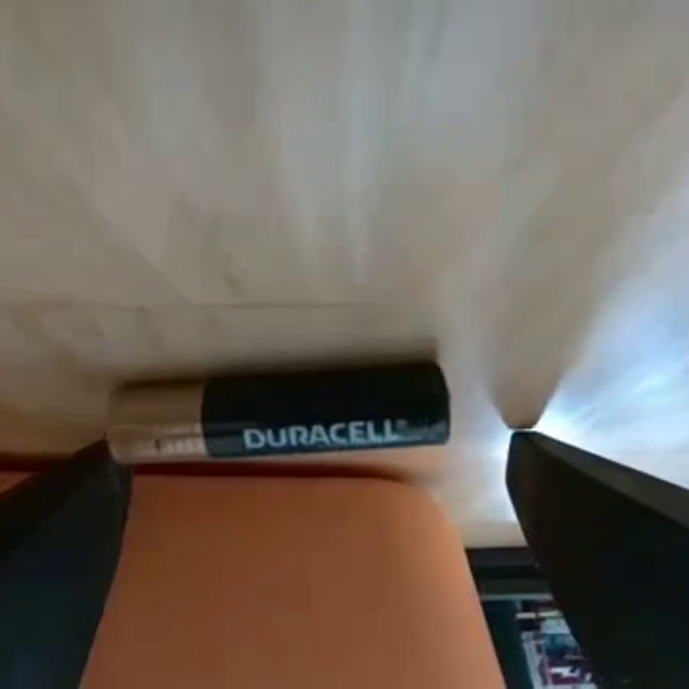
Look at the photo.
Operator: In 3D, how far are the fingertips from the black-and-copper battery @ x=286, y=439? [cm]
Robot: 2.5 cm
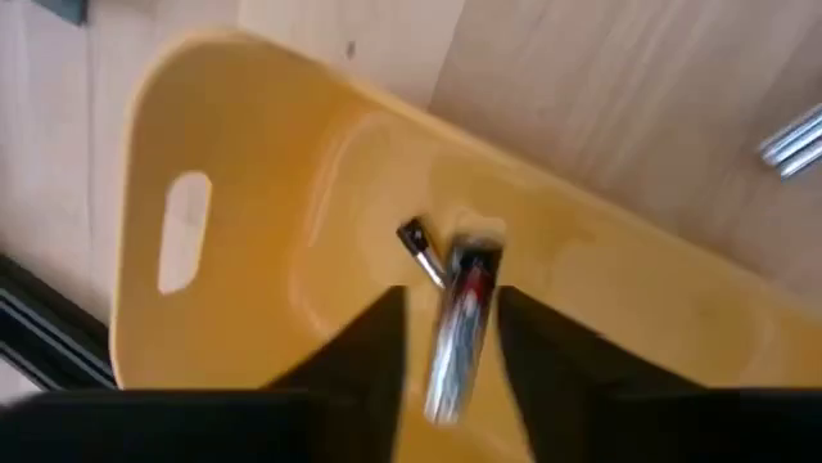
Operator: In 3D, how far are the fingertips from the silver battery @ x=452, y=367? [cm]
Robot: 1.7 cm
